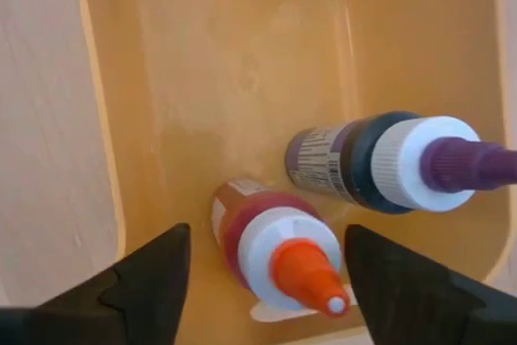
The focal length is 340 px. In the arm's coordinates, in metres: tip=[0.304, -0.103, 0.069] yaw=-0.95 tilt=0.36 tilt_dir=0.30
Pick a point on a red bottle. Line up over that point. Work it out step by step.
Red bottle: pixel (274, 246)
Where the gripper would land: (264, 247)
Offset right in the image ≈ -0.001 m
Offset up in the image ≈ 0.004 m
Image right, in the arm's axes = (cos(yaw), sin(yaw)) = (cos(-0.95), sin(-0.95)) = (0.582, -0.813)
Image up, in the arm's axes = (-sin(yaw), cos(yaw)) = (0.813, 0.582)
Move = offset right * image right + offset up * image up = -0.001 * (0.582, -0.813) + 0.004 * (0.813, 0.582) = (0.003, 0.003) m
New position = tip + move = (0.304, -0.103) + (0.003, 0.003) = (0.307, -0.100) m
Length of the move = sqrt(0.003^2 + 0.003^2) = 0.004 m
Already lined up (within 0.02 m)? 0.004 < 0.02, so yes
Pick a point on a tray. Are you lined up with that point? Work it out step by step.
Tray: pixel (149, 74)
Where the gripper would land: (264, 247)
Offset right in the image ≈ -0.044 m
Offset up in the image ≈ 0.076 m
Image right, in the arm's axes = (cos(yaw), sin(yaw)) = (cos(-0.95), sin(-0.95)) = (0.582, -0.813)
Image up, in the arm's axes = (-sin(yaw), cos(yaw)) = (0.813, 0.582)
Move = offset right * image right + offset up * image up = -0.044 * (0.582, -0.813) + 0.076 * (0.813, 0.582) = (0.036, 0.080) m
New position = tip + move = (0.304, -0.103) + (0.036, 0.080) = (0.340, -0.023) m
Length of the move = sqrt(0.036^2 + 0.080^2) = 0.088 m
Lined up (within 0.02 m)? 0.088 >= 0.02, so no
